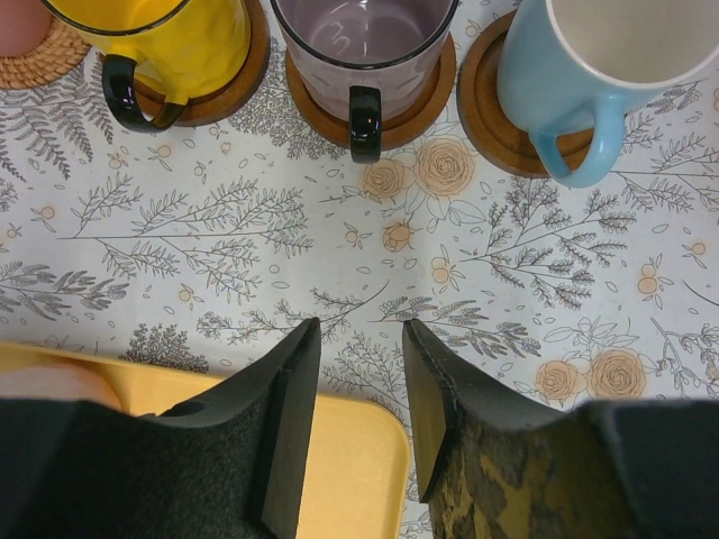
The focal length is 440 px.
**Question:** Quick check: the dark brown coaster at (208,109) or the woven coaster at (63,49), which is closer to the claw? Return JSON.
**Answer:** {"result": "dark brown coaster"}

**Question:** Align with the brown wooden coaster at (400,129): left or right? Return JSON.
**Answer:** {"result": "right"}

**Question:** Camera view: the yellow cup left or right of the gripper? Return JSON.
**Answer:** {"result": "left"}

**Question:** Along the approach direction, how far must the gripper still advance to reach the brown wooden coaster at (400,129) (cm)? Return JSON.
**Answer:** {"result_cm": 16.9}

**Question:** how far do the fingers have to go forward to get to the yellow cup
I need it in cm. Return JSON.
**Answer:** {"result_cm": 14.6}

